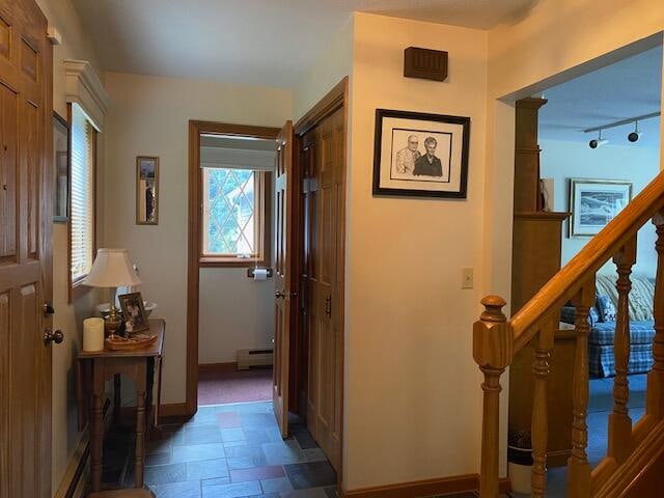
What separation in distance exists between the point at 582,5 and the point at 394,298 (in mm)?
1519

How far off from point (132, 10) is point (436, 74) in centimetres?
155

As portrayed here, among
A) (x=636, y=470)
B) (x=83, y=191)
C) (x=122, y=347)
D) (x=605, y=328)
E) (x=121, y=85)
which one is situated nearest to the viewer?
(x=636, y=470)

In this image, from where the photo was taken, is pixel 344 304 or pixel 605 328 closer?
pixel 344 304

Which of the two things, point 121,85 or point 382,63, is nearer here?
point 382,63

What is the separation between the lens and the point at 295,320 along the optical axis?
12.0ft

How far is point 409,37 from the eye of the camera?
2533 millimetres

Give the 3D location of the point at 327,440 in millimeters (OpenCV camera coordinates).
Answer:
(-28, 1162, 3041)

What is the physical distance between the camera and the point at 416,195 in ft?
8.46

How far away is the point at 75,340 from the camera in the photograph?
2604mm

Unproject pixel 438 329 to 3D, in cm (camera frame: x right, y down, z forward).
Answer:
(56, 43, 265)

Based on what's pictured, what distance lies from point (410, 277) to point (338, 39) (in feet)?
4.33

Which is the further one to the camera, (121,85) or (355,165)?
(121,85)

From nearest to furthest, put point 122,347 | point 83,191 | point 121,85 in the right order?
point 122,347 → point 83,191 → point 121,85

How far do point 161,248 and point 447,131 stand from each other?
217cm

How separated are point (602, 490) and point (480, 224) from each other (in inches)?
58.4

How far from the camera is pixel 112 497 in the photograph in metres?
2.43

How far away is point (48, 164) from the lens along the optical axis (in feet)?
6.24

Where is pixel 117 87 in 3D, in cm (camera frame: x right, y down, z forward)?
(-149, -112, 348)

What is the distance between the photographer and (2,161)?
1.45 meters

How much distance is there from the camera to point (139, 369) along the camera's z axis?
8.07 feet

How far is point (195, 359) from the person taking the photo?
367 cm

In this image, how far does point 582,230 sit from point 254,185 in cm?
383
